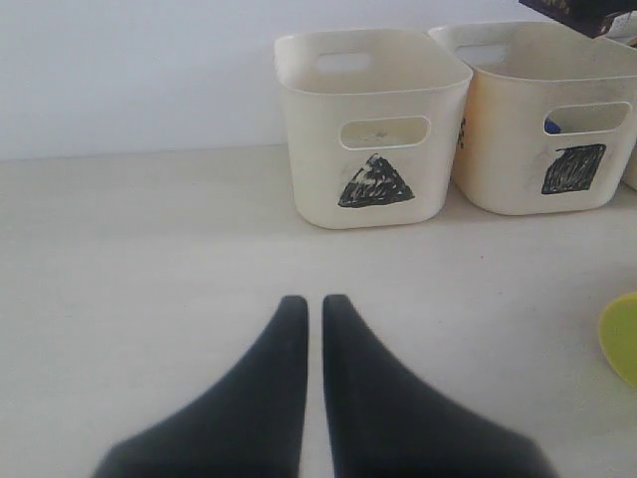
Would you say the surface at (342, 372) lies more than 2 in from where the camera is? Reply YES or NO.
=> YES
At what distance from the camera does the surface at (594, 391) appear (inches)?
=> 12.4 in
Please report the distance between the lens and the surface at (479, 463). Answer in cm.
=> 5.0 cm
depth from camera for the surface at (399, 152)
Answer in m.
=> 0.436 m
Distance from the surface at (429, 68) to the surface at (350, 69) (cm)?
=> 11.9 cm
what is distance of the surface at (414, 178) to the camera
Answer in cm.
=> 45.5 cm
